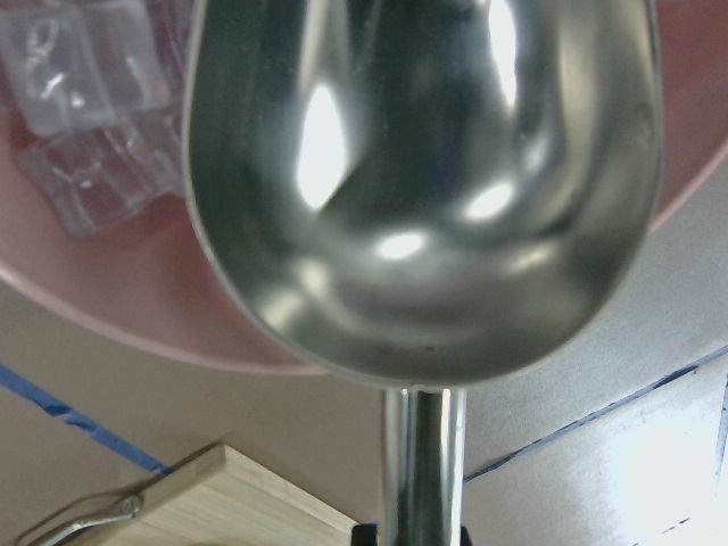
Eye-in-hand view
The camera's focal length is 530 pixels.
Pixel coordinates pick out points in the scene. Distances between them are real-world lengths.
distance pixel (352, 419) and pixel (403, 336) 25.8 cm
closer to camera: pixel (352, 419) or pixel (684, 474)? pixel (352, 419)
Estimate depth: pixel (255, 152). 9.6 cm
From the camera, how far is pixel (691, 438)? 51.8 cm
How far is pixel (220, 378) from where the picture was taken? 28.1 cm
